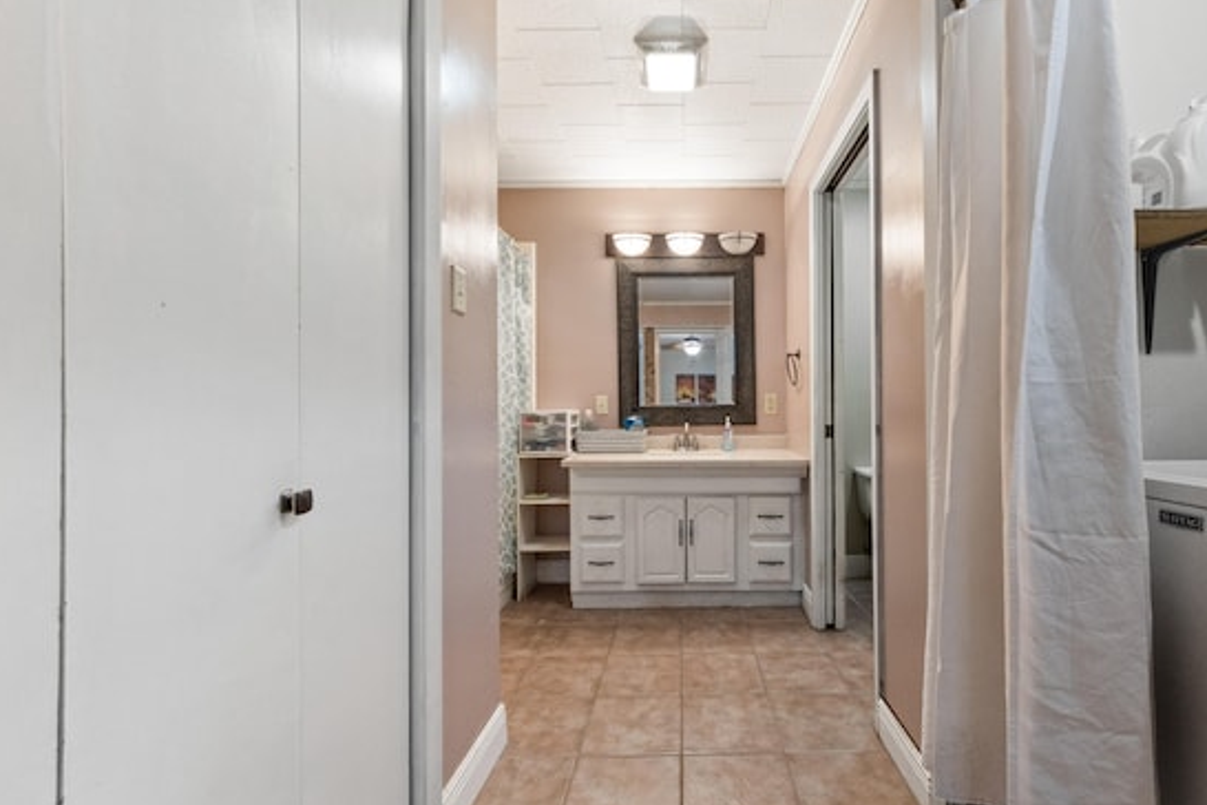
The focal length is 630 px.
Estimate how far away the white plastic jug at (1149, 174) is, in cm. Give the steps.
Endpoints: (1153, 135), (1161, 208)
Physical size: about 15.2 cm
Size in the image = sqrt((1161 - 1153)^2 + (208 - 135)^2) = 73 px
Distance = focal length * physical size / size in the image = 630 * 15.2 / 73 = 131.2 cm
